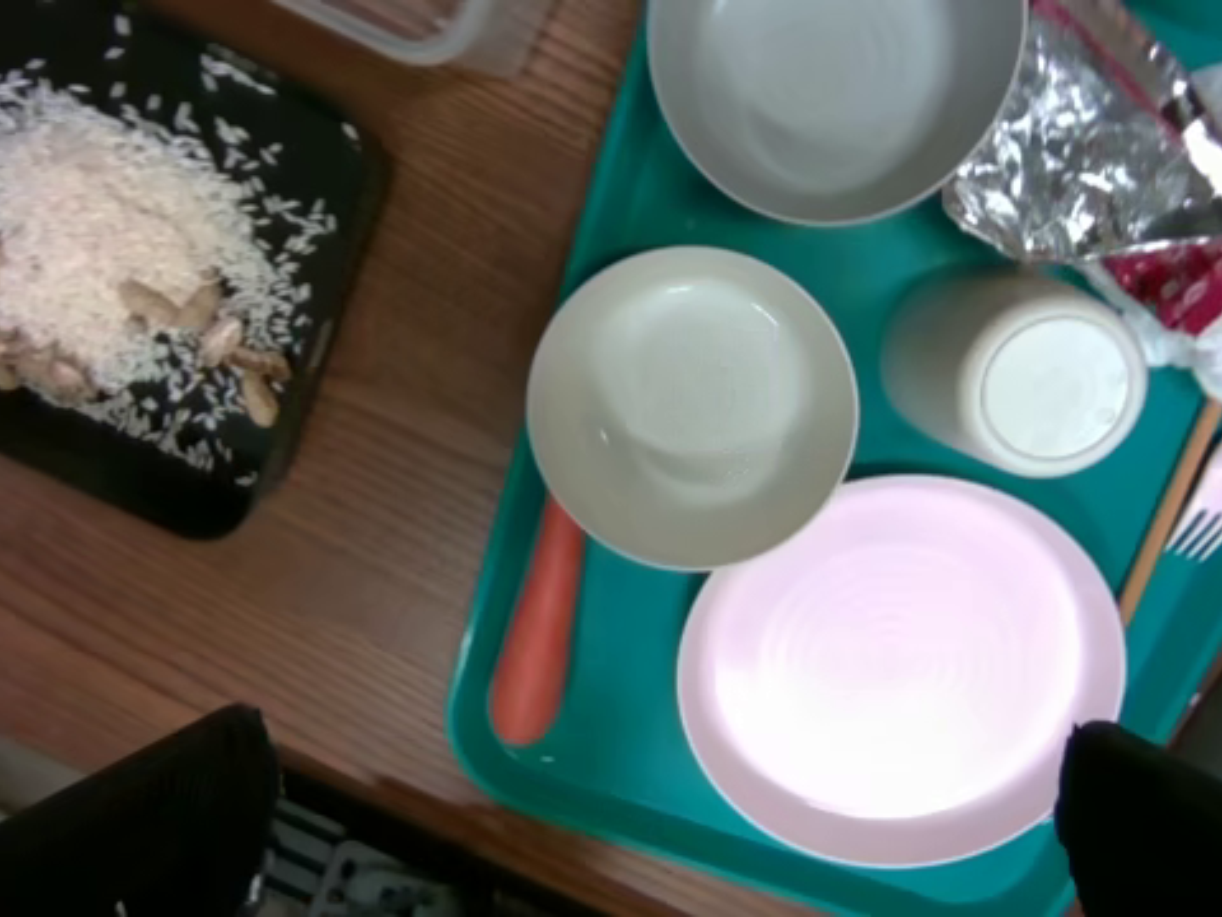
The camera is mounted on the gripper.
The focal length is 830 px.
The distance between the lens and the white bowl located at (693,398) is 0.34m.
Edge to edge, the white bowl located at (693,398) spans 0.12m.
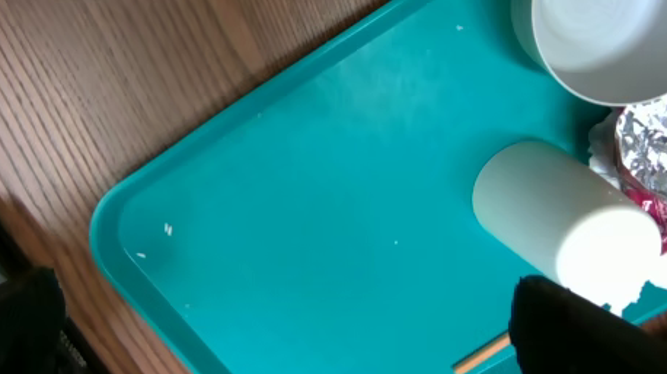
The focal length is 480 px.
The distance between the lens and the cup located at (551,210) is 0.26m.
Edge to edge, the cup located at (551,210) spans 0.06m.
